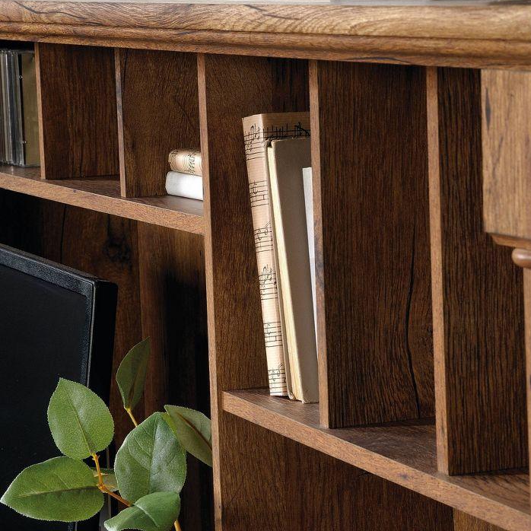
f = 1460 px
Question: Is the green leaf at (150, 460)'s width bigger than 3.4 inches?
Answer: No

Question: Give me the longest visible dimension of the sheet music book at (263, 227).
Answer: 8.8 inches

Question: Distance of the sheet music book at (263, 227) from the lens?
Answer: 46.1 inches

